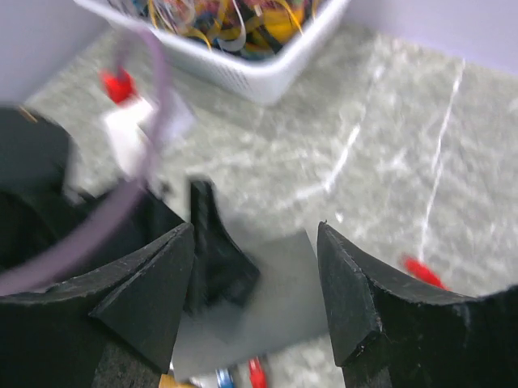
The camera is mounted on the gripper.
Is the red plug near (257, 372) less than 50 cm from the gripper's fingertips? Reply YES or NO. YES
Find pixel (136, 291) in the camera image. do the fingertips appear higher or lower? higher
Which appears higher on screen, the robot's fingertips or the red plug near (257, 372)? the robot's fingertips
